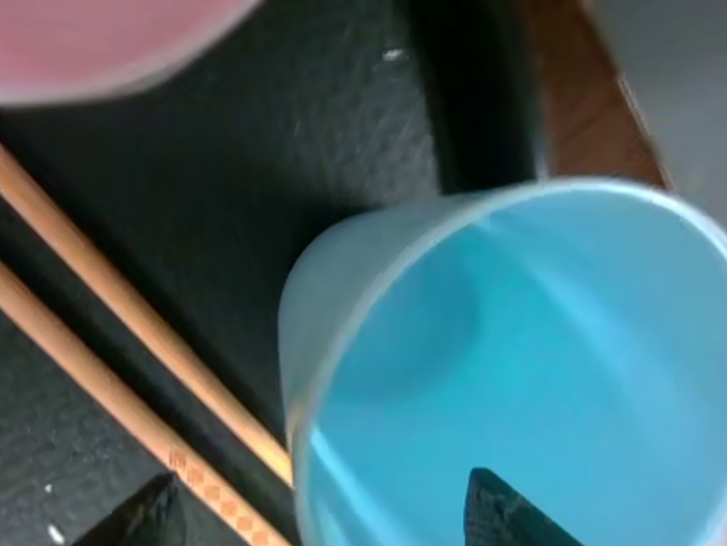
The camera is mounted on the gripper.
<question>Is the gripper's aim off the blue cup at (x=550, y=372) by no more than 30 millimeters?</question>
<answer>no</answer>
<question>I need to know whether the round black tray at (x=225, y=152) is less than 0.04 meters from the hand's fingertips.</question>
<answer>no</answer>
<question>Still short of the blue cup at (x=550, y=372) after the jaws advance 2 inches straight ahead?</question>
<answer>no</answer>
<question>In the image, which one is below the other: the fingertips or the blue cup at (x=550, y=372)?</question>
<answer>the fingertips</answer>
